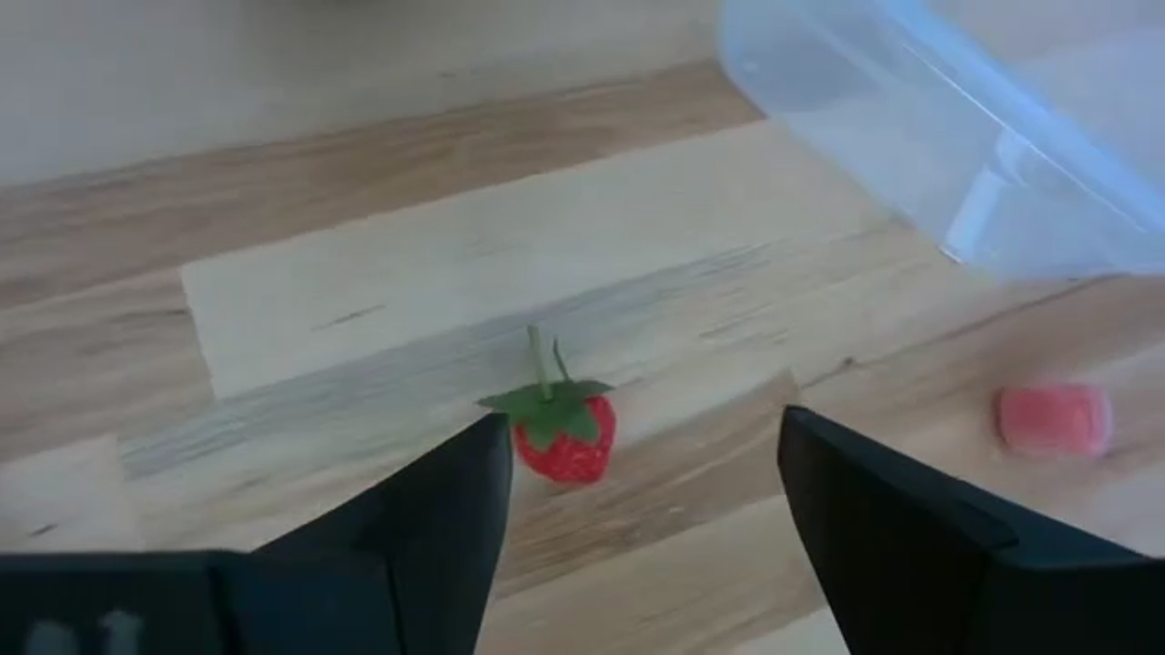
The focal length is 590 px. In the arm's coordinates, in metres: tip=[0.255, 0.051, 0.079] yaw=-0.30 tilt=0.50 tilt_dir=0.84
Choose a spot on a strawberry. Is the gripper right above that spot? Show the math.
Strawberry: at (559, 412)
Where the gripper would land: (567, 419)
Error right in the image: about -0.002 m
Error up in the image: about 0.002 m
Image right, in the arm's axes = (cos(yaw), sin(yaw)) = (cos(-0.30), sin(-0.30)) = (0.955, -0.296)
Image up, in the arm's axes = (-sin(yaw), cos(yaw)) = (0.296, 0.955)
Move = error right * image right + error up * image up = -0.002 * (0.955, -0.296) + 0.002 * (0.296, 0.955) = (-0.001, 0.003) m
New position = tip + move = (0.255, 0.051) + (-0.001, 0.003) = (0.254, 0.054) m
Length of the move = sqrt((-0.001)^2 + 0.003^2) = 0.003 m
Lined up (within 0.02 m)? 0.003 < 0.02, so yes
